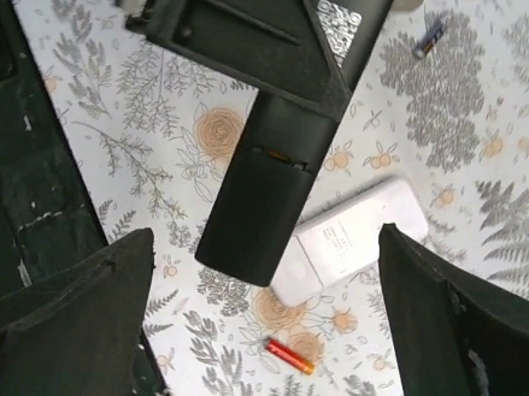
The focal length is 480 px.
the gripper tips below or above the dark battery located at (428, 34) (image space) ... below
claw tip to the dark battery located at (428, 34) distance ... 0.301 metres
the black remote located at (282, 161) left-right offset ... 0.007 metres right
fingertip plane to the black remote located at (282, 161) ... 0.062 metres
